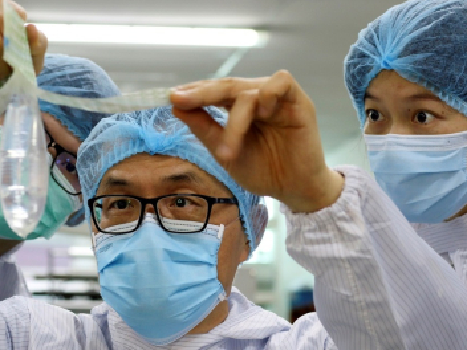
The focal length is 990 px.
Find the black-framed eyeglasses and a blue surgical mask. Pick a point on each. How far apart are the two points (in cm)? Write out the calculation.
Black-framed eyeglasses: pixel (163, 207), depth ≈ 95.4 cm
Blue surgical mask: pixel (159, 279), depth ≈ 91.6 cm
Offset in the image plane ≈ 6.5 cm
Depth offset = 95.4 - 91.6 = 3.8 cm
Total distance = sqrt(offset in the image plane^2 + depth offset^2) = sqrt(6.5^2 + 3.8^2) = 7.5 cm
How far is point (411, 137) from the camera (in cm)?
101.9
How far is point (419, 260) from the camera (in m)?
0.838
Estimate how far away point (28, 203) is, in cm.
71.1
